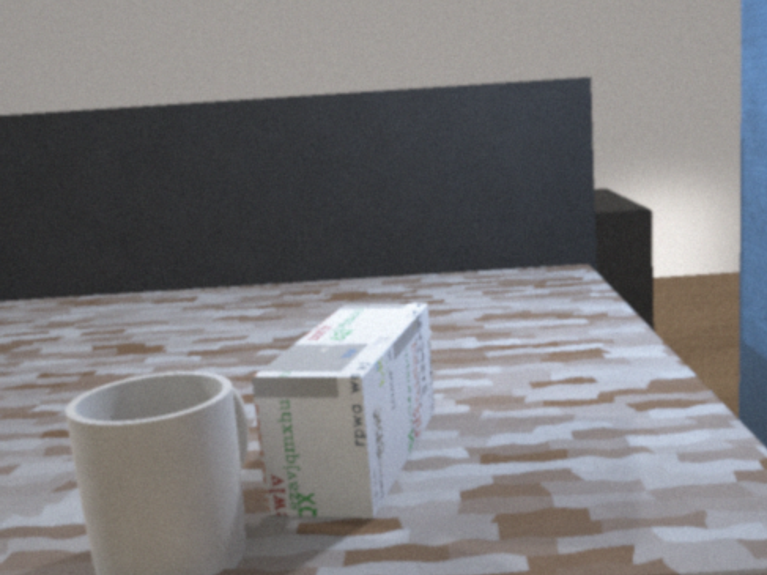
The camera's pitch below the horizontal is 11 degrees.
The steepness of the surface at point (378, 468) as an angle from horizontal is 90 degrees.
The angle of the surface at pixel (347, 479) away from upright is 0 degrees.
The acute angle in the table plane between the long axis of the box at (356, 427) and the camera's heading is 16 degrees.
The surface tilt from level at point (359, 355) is 0 degrees.
